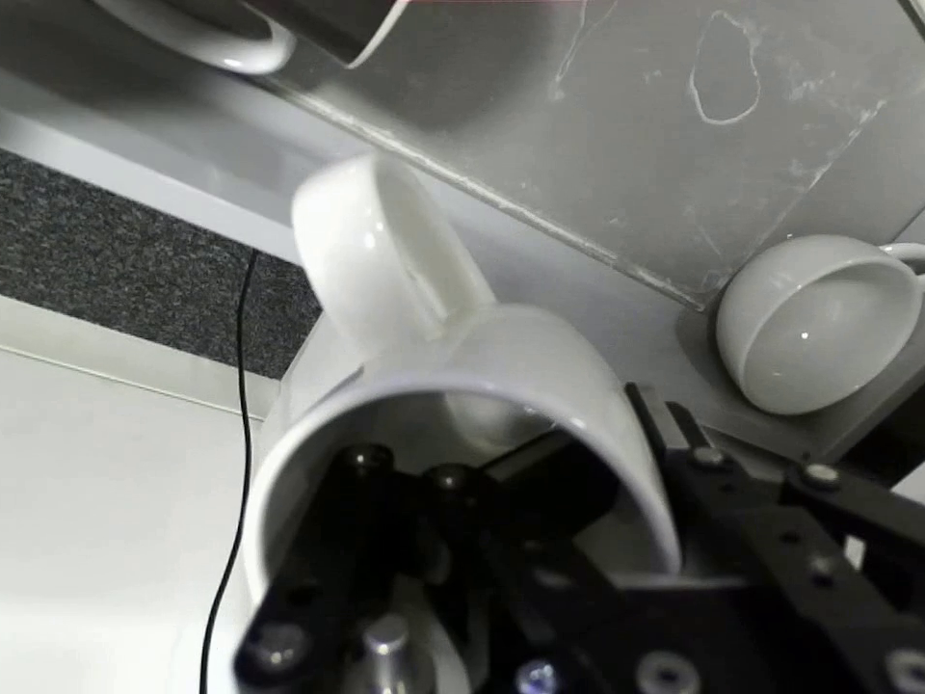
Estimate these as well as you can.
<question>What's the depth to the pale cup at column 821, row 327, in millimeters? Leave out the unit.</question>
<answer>366</answer>
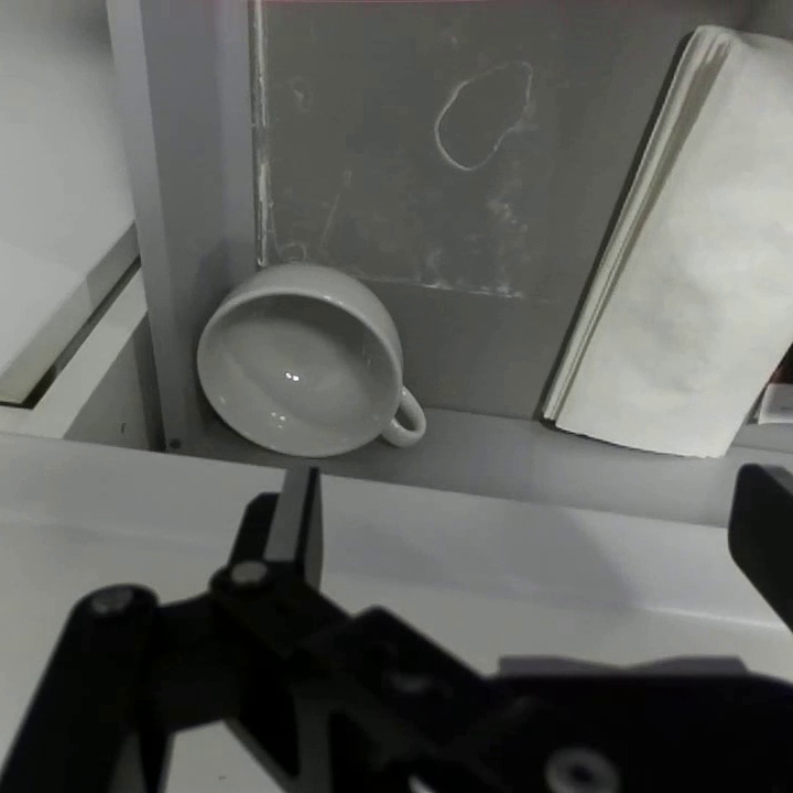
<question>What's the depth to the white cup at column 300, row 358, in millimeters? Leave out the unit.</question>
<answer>386</answer>
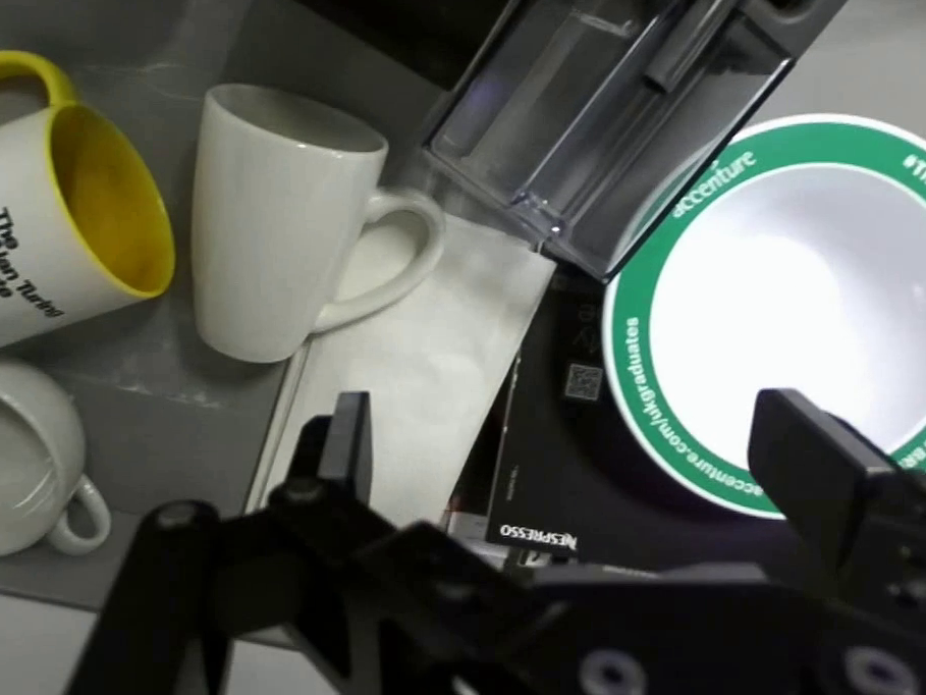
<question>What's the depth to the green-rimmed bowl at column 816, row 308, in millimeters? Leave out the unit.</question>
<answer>298</answer>
